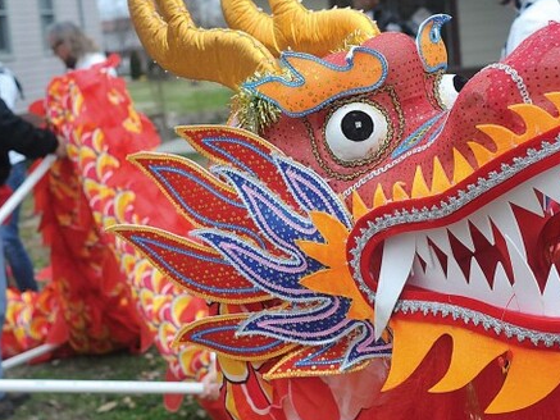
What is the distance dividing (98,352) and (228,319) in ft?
9.51

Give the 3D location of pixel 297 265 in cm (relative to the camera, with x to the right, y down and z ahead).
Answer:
(4, 12, 219)

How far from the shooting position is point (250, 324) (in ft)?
7.58

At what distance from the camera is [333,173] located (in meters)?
2.20

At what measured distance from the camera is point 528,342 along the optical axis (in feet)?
6.05

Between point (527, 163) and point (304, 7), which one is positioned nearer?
point (527, 163)

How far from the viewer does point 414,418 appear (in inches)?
80.2

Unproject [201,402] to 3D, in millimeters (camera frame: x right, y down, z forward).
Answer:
(-274, 675, 3640)

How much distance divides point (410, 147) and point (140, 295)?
2.00 metres

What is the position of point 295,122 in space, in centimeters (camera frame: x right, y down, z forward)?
(3, -19, 229)

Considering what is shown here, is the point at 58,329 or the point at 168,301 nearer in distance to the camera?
the point at 168,301

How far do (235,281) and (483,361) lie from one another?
0.65 m

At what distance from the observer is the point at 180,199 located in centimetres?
242

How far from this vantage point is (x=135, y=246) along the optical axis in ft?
8.18

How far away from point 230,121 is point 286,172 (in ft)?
1.09

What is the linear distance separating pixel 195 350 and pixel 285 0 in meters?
1.47

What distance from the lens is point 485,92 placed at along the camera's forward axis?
1822 mm

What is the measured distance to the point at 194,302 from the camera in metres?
3.77

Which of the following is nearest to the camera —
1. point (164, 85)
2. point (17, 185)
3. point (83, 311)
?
point (83, 311)

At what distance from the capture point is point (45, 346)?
498 cm

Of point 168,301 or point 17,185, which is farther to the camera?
point 17,185

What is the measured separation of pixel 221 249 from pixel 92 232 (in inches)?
93.3

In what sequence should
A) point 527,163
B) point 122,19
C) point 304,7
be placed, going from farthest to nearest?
1. point 122,19
2. point 304,7
3. point 527,163
